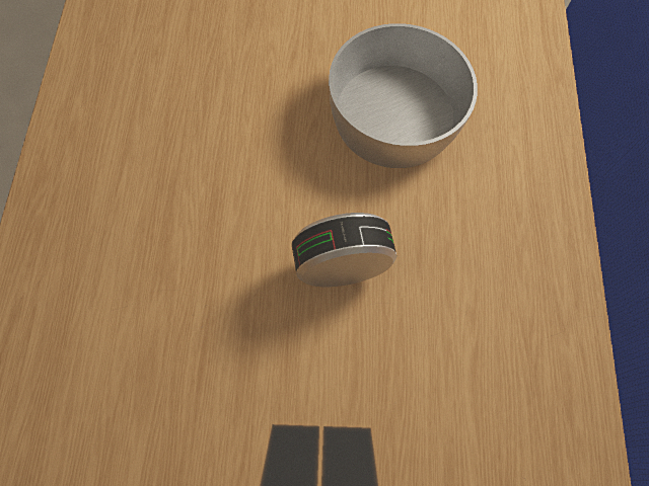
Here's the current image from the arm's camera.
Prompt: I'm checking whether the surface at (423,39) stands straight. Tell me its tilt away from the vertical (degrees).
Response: 4

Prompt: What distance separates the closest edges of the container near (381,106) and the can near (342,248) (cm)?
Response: 8

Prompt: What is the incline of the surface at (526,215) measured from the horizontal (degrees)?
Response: 0

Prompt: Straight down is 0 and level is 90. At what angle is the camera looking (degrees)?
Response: 22

